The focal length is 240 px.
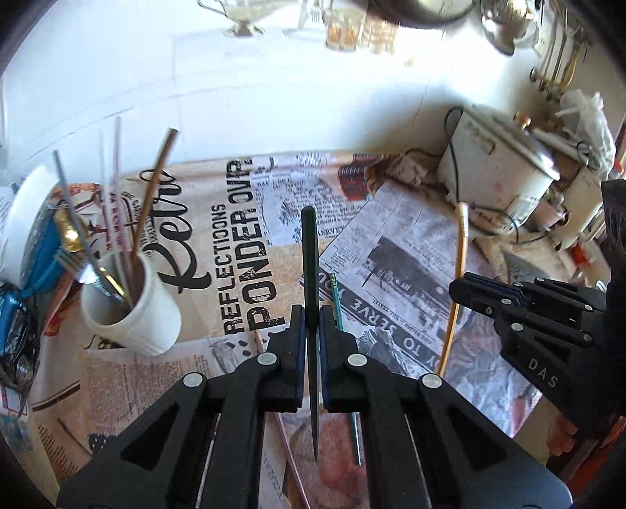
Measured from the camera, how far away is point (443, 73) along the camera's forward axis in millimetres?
324

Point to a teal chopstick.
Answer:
(337, 301)

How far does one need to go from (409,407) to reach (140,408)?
0.269m

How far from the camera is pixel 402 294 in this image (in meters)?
0.302

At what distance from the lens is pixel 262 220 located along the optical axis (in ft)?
1.147

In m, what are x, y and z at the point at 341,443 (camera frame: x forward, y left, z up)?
(0.185, -0.028, -0.193)

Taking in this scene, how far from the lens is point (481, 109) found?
1.057 feet

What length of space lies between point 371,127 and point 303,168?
155mm

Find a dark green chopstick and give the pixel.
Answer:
[309,250]

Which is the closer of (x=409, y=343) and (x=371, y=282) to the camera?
(x=409, y=343)

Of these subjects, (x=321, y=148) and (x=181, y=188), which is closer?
(x=181, y=188)

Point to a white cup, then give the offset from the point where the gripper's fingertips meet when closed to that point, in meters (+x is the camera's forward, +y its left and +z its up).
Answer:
[137, 309], offset (0.020, 0.141, -0.011)

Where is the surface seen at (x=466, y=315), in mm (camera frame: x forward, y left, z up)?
(295, -226, -93)

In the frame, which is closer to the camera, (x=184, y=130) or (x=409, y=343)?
(x=409, y=343)

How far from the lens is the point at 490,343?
0.269 m

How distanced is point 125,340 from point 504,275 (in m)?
0.538

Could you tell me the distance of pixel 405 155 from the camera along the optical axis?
1.448 ft

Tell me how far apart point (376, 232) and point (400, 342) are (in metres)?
0.174

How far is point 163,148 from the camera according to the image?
141mm

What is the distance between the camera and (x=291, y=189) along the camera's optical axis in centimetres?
40.2

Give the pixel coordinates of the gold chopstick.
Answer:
(461,250)
